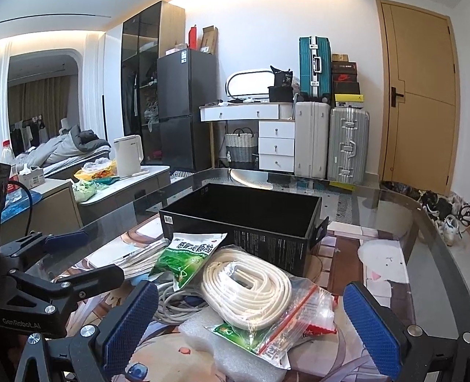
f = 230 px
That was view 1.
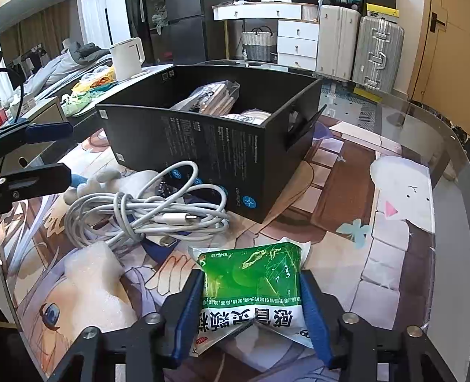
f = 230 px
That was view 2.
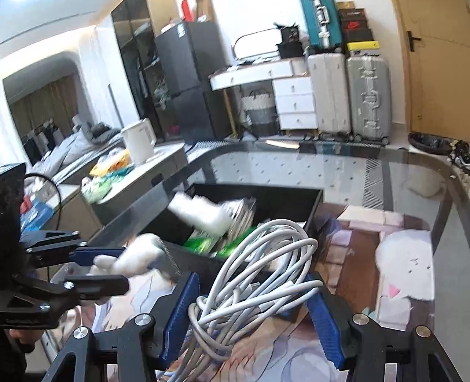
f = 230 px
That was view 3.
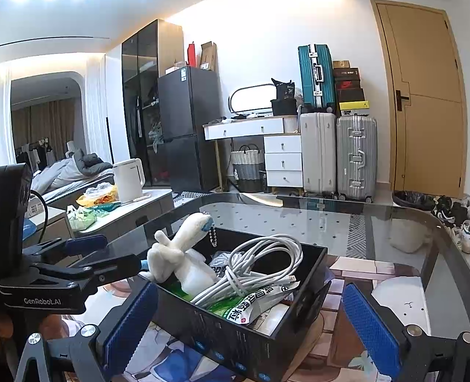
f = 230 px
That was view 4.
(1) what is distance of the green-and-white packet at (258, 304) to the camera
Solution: Around 167mm
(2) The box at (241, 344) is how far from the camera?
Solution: Around 125mm
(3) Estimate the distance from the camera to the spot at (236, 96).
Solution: Around 2396mm
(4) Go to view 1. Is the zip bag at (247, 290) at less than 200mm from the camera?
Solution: Yes
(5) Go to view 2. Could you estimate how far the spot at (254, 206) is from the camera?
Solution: Around 148mm
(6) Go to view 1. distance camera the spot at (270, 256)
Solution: Around 210mm
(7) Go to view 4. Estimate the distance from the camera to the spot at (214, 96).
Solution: Around 2482mm
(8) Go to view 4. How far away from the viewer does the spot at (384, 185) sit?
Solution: Around 1971mm
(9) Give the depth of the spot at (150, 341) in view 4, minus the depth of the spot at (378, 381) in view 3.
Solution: 149mm
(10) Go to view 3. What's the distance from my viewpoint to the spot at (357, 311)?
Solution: Around 165mm
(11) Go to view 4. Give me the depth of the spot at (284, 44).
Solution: Around 2022mm
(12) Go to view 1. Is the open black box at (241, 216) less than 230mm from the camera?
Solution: No
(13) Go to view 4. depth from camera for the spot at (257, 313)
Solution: Around 161mm
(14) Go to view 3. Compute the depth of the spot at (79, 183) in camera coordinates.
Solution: Around 1495mm
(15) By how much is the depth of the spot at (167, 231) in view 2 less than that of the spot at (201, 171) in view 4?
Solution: 2302mm
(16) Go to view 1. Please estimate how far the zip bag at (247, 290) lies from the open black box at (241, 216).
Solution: Around 190mm
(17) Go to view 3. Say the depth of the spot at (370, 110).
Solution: Around 1453mm
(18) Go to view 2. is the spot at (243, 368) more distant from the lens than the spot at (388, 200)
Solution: No
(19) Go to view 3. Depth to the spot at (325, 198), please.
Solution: Around 356mm
